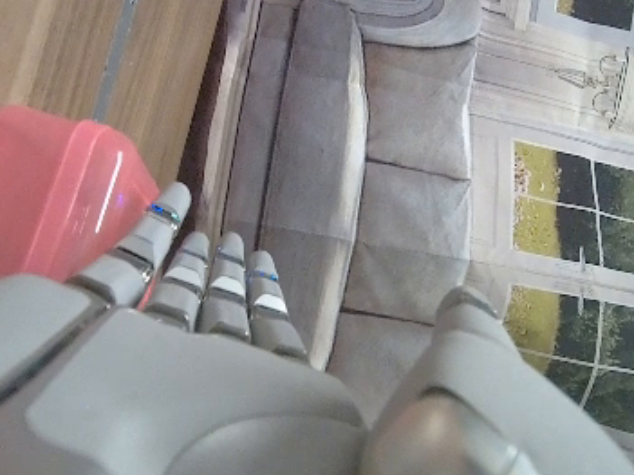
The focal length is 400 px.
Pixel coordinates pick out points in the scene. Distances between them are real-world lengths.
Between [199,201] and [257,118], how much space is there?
0.423 ft

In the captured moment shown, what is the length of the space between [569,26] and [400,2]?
0.864 ft

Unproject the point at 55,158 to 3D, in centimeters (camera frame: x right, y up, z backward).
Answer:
(-10.0, 2.8, -15.0)

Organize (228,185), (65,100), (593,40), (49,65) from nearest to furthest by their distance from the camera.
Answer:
(49,65) < (65,100) < (228,185) < (593,40)

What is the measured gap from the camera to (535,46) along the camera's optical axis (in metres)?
0.613

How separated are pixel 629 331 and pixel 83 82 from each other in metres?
0.684

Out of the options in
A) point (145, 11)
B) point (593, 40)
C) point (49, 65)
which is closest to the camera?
point (49, 65)

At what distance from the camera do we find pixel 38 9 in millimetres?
174

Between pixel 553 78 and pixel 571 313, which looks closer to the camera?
pixel 571 313

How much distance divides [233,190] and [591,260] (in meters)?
0.497

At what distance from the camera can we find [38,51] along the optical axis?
0.181m

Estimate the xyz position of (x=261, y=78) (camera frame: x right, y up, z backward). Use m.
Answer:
(-0.078, 0.201, -0.550)

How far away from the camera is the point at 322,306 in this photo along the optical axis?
538mm

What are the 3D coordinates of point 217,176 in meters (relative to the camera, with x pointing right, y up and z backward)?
(-0.132, 0.074, -0.523)

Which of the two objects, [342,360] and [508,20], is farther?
[508,20]

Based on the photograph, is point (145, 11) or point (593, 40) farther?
point (593, 40)

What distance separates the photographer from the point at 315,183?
0.532m

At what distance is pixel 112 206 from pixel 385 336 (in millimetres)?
456

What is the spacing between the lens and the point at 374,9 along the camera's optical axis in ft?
1.893

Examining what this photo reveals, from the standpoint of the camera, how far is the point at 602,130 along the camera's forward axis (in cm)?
62.9

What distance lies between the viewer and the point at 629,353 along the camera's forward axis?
561 millimetres

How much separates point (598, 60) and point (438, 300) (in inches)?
16.79

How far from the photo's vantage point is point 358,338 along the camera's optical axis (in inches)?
21.83
